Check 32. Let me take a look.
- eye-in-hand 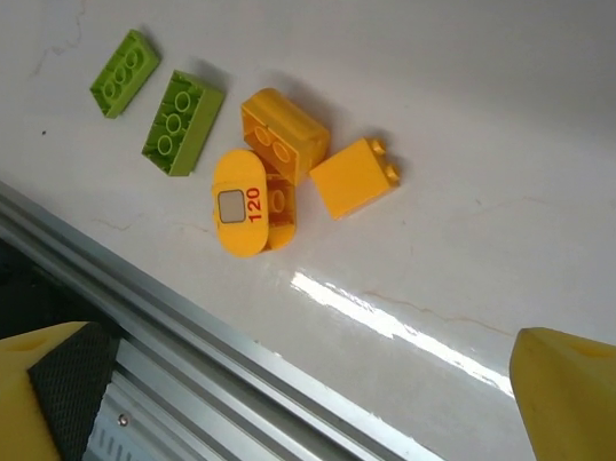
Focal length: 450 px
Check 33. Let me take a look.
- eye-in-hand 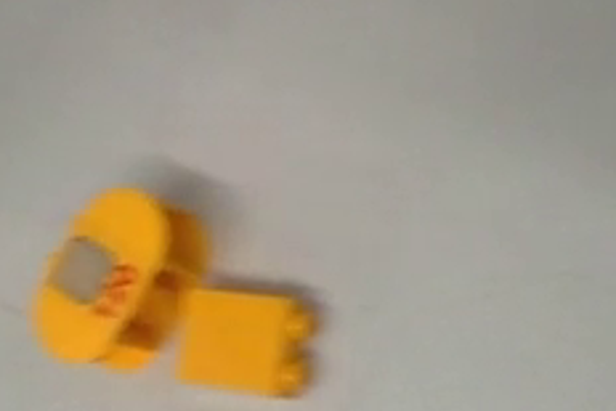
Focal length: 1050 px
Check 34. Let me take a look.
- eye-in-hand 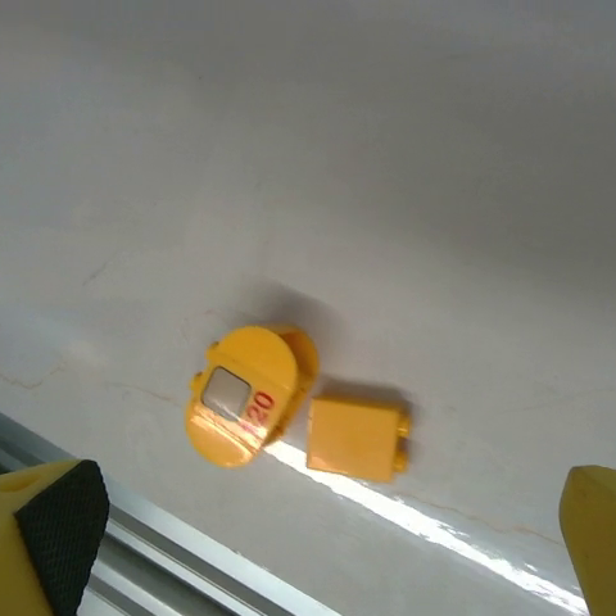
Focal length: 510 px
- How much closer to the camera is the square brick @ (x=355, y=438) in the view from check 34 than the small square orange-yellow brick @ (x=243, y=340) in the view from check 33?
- 12.5 cm
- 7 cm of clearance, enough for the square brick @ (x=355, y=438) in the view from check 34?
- yes
